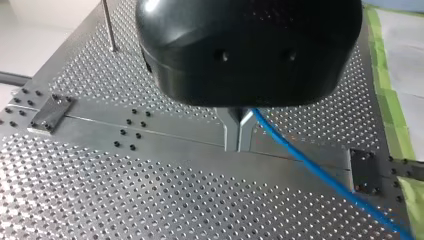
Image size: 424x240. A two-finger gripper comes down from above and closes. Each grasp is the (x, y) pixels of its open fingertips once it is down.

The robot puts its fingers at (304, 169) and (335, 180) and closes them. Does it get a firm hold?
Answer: No

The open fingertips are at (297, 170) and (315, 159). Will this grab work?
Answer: Yes

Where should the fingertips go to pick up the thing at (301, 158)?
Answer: [[314, 181], [325, 169]]

